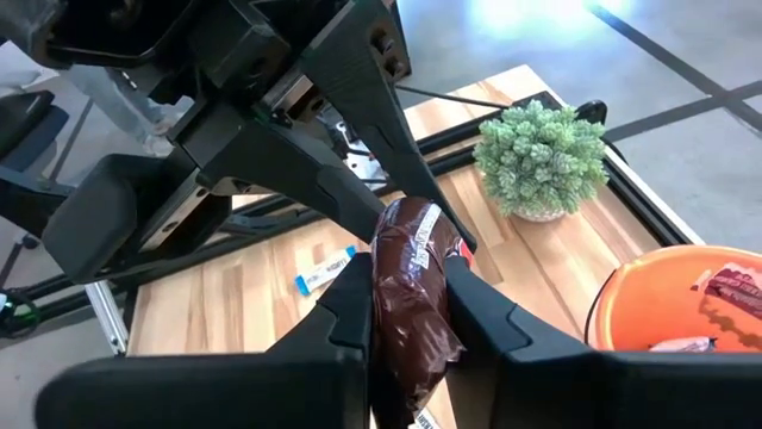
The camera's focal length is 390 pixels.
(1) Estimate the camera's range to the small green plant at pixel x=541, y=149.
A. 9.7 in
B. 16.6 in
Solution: B. 16.6 in
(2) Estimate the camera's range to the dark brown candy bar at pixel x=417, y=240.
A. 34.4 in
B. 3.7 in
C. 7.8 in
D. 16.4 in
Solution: B. 3.7 in
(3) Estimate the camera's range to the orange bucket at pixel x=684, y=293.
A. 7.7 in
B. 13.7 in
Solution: B. 13.7 in
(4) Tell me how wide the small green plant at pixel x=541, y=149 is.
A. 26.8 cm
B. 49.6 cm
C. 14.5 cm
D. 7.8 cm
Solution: C. 14.5 cm
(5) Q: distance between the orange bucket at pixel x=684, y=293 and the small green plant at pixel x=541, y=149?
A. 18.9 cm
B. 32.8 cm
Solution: A. 18.9 cm
